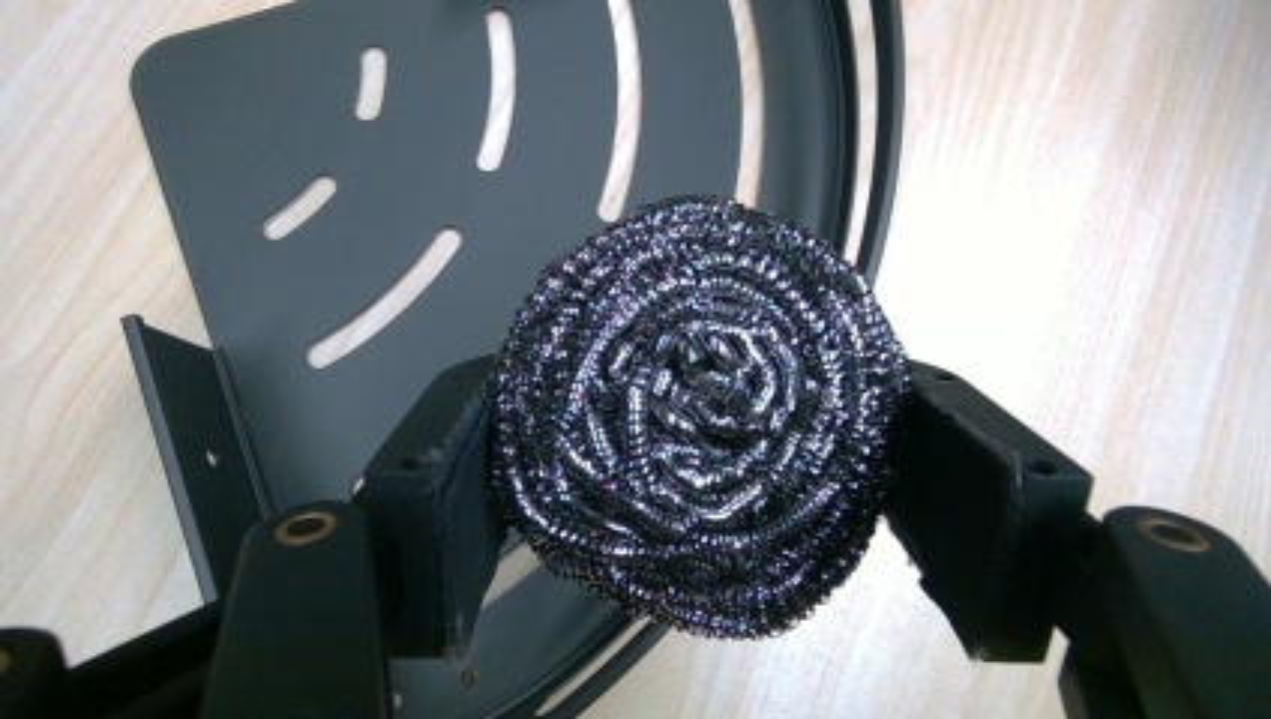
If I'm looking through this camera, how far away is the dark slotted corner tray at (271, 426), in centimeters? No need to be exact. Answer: 18 cm
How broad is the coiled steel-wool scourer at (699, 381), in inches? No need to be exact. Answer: 2 in
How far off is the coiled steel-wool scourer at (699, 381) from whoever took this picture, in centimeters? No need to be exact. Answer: 8 cm
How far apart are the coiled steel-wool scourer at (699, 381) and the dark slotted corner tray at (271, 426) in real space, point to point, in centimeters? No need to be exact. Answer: 15 cm
